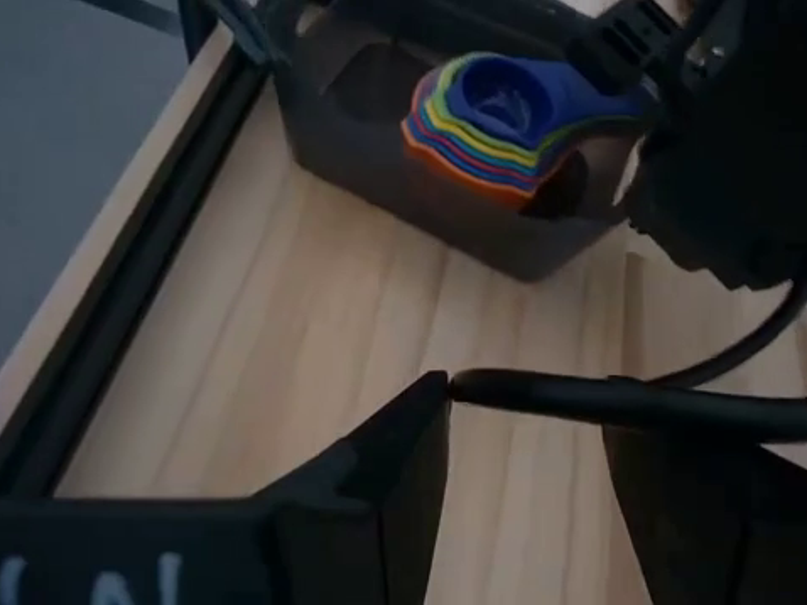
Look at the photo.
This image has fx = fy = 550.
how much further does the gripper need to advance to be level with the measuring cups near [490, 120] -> Still 18.2cm.
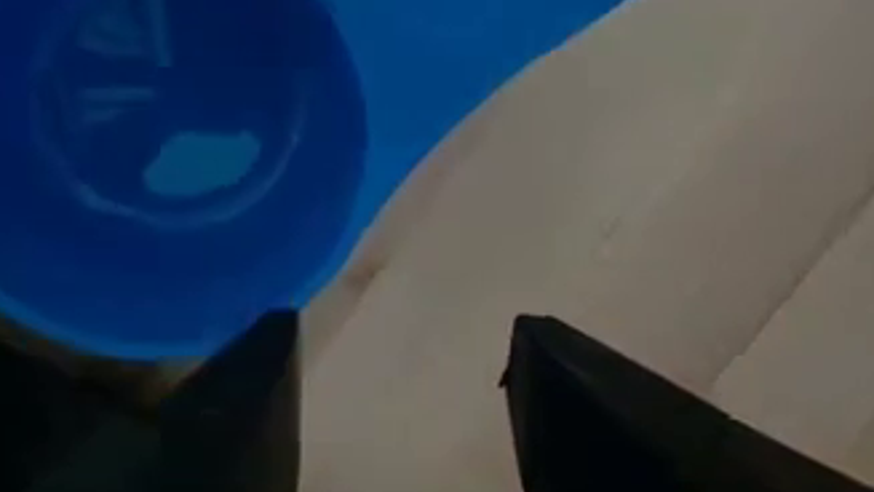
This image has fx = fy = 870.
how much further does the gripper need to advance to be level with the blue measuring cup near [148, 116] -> Still 8.9cm.
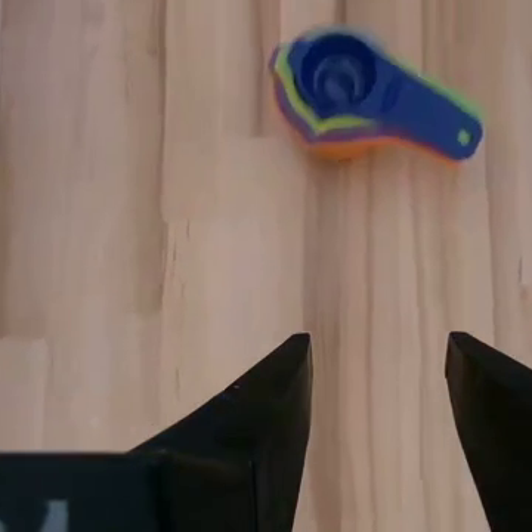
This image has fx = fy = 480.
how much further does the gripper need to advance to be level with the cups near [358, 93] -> Still 23.7cm.
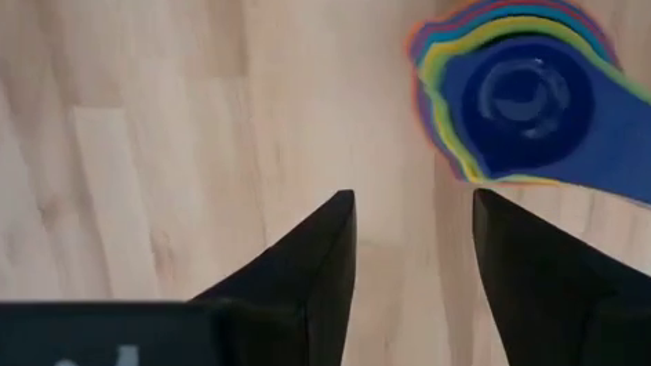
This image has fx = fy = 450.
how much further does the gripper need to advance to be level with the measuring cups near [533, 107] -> Still 6.8cm.
